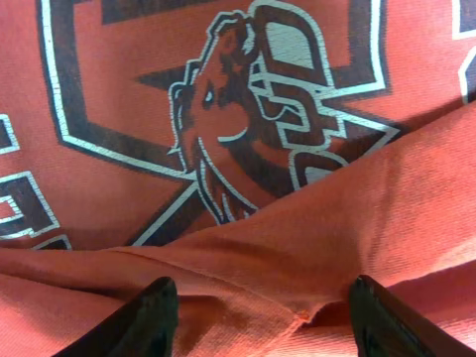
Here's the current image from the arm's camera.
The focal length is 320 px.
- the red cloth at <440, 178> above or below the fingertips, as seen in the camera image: above
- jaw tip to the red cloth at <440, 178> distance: 6.3 centimeters
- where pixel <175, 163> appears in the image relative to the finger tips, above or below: above
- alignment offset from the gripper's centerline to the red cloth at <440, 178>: right by 5.3 centimeters, then up by 3.0 centimeters
